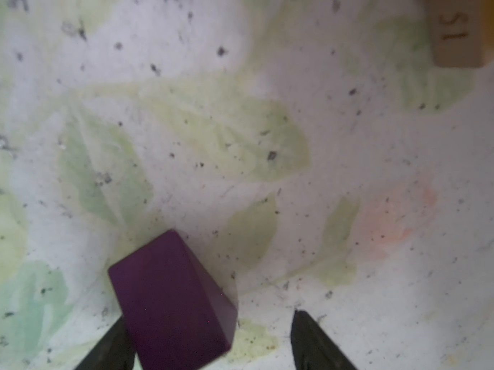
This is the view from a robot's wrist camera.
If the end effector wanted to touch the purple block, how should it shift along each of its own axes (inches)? 0.4 inches to the left, 0.7 inches up and 0.3 inches back
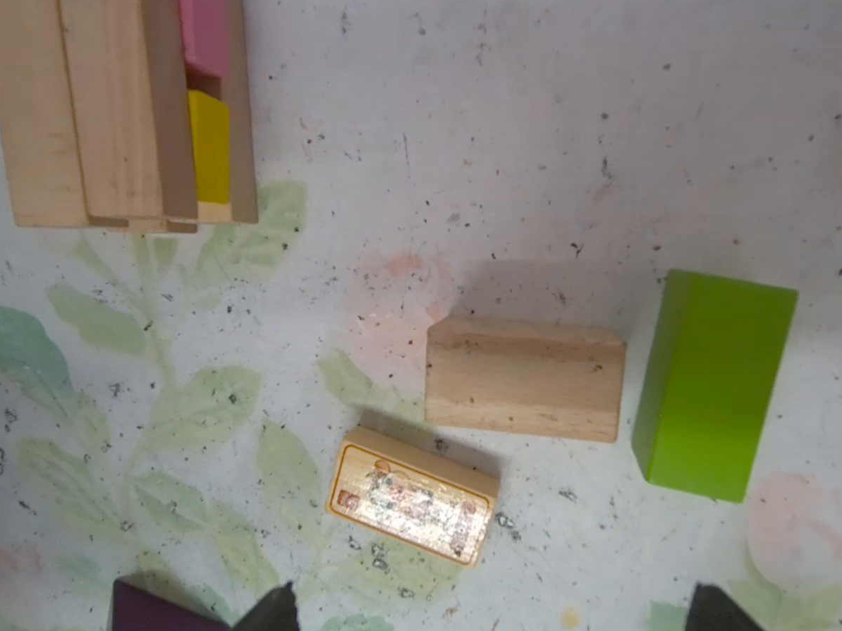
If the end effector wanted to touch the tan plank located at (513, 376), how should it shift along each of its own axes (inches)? 0.3 inches to the right, 0.5 inches up and 2.5 inches forward
